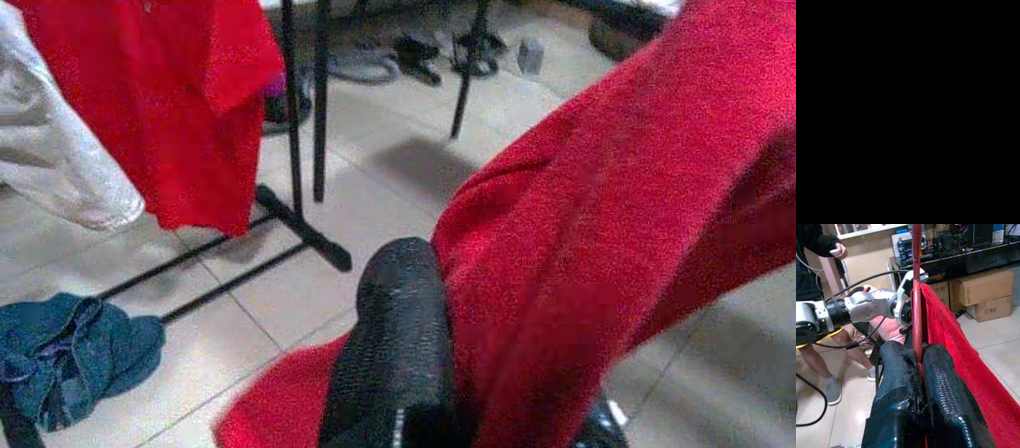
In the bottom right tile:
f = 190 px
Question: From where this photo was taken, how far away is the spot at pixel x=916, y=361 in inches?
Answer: 3.2 in

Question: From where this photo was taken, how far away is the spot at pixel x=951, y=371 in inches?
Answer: 2.8 in

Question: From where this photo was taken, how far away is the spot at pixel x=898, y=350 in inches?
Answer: 3.4 in

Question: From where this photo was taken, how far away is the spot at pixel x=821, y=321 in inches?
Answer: 14.3 in

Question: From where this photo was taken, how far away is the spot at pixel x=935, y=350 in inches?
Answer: 3.3 in

